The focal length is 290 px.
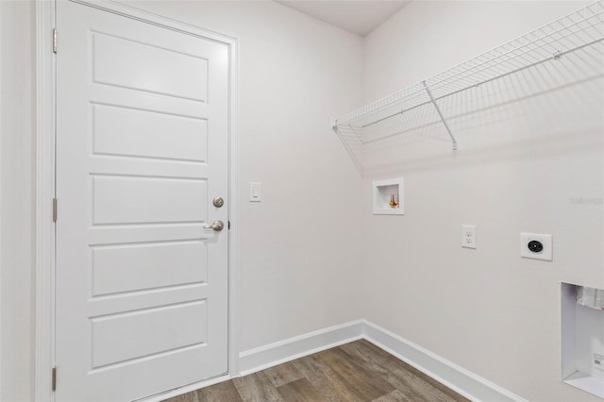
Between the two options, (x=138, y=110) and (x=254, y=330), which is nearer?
(x=138, y=110)

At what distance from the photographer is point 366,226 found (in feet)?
7.68

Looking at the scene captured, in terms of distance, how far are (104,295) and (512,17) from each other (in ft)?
8.10

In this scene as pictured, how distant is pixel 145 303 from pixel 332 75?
1.97 metres

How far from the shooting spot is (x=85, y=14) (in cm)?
146

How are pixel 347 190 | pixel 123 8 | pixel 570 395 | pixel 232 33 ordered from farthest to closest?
pixel 347 190 > pixel 232 33 > pixel 123 8 > pixel 570 395

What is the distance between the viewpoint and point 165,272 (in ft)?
5.39

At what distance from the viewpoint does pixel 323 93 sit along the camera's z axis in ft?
7.24

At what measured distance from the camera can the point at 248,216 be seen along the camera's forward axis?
6.18 feet

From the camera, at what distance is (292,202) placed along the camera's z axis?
6.73ft

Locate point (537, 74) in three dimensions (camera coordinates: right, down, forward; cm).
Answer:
(109, -59, 136)

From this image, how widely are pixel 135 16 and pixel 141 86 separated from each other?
1.21 feet

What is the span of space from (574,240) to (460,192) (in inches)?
21.5

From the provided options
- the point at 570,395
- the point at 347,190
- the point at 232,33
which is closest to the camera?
the point at 570,395

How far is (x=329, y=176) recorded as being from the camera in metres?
2.23

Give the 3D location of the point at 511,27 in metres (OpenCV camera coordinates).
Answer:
(1.03, -0.85, 1.44)

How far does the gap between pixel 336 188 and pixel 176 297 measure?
1.32m

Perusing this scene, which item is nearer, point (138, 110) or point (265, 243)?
point (138, 110)

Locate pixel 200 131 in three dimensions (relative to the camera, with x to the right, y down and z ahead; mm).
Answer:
(-606, -414, 1748)

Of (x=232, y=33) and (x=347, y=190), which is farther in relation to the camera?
(x=347, y=190)

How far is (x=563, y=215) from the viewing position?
1.26m

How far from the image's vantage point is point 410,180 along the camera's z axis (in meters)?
1.98

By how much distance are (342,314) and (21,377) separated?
1.84 meters
